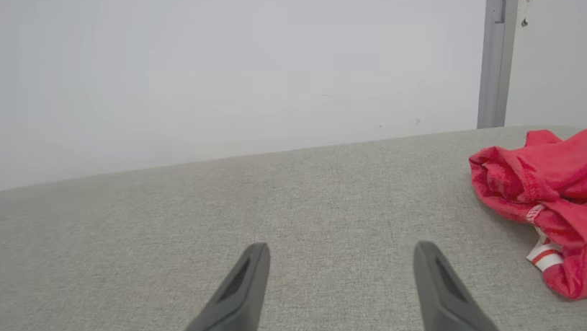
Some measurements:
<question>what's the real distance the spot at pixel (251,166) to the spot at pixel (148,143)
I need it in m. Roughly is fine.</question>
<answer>Just about 0.34 m.</answer>
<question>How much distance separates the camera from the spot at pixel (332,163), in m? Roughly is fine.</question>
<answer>Close to 0.40 m.</answer>
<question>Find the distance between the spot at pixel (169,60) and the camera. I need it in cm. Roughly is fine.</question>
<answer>62 cm from the camera.</answer>
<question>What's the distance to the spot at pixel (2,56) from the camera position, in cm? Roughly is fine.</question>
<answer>Maybe 65 cm.</answer>
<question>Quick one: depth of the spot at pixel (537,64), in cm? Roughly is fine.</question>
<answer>The spot at pixel (537,64) sits about 60 cm away.</answer>
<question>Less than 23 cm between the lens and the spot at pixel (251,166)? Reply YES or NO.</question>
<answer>NO</answer>
